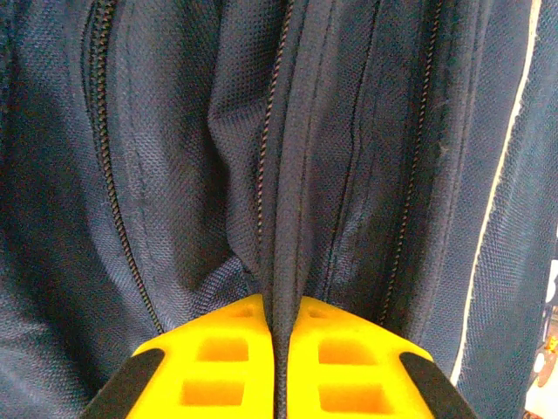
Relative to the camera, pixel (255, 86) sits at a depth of 3 inches.
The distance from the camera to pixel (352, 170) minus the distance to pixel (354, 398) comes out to 1 inch.
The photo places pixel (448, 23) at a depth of 3 inches.
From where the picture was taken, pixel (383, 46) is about 3 inches away.
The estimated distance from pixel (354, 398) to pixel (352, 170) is 2 inches.
